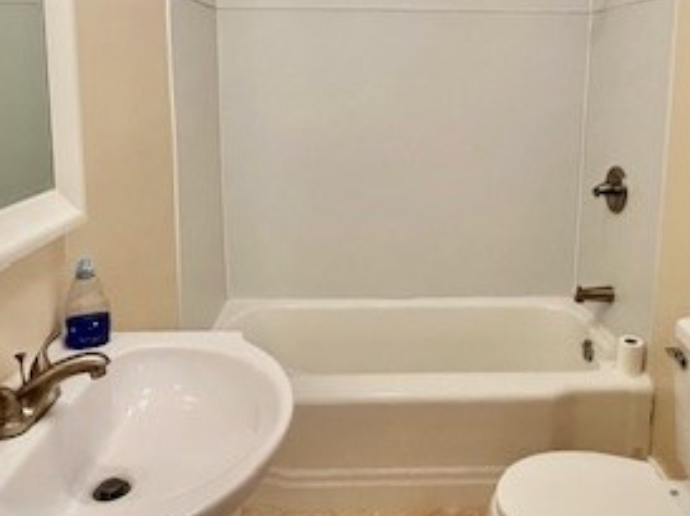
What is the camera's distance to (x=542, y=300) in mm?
2699

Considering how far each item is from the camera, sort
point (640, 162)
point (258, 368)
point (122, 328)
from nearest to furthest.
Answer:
1. point (258, 368)
2. point (122, 328)
3. point (640, 162)

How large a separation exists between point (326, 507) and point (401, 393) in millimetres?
442

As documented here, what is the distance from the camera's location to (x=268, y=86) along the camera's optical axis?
2.53 metres

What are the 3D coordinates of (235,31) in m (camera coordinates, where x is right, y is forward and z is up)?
(-0.42, 2.47, 0.89)

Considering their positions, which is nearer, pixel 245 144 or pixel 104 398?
pixel 104 398

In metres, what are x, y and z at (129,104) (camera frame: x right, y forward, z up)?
(-0.51, 1.58, 0.38)

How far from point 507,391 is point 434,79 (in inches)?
47.2

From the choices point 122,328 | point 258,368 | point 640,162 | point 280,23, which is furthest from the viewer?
point 280,23

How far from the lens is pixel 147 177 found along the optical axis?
1.75m

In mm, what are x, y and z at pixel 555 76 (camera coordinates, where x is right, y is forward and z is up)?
(835, 2478, 724)

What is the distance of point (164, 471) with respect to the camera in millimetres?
1141

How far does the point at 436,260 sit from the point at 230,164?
3.02ft

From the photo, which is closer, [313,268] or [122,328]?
[122,328]

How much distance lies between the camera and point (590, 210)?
98.9 inches

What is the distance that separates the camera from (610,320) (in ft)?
7.68

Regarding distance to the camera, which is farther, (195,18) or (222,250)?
(222,250)

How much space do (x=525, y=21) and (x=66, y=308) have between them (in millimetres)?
1958

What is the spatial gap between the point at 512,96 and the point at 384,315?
1.02 m

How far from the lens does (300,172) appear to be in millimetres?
2627

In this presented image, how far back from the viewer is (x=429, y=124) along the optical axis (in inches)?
101

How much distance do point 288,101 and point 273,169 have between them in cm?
28

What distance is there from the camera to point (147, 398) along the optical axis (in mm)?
1261
